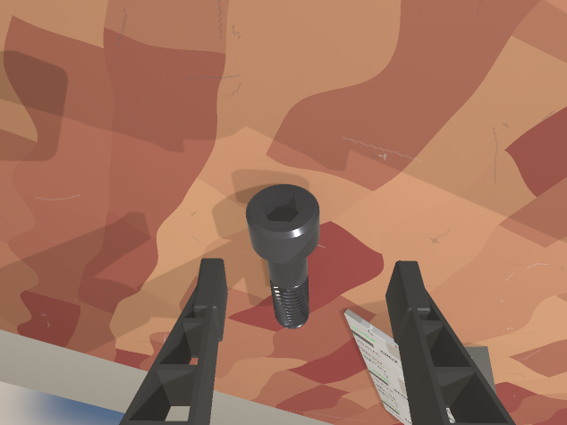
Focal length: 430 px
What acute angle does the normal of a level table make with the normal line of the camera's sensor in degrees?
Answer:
Around 49 deg
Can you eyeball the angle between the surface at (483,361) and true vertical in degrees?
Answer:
Around 0 deg
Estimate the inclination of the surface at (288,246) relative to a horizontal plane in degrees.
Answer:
Around 15 deg
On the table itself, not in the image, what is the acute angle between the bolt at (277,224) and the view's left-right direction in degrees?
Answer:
Around 86 deg
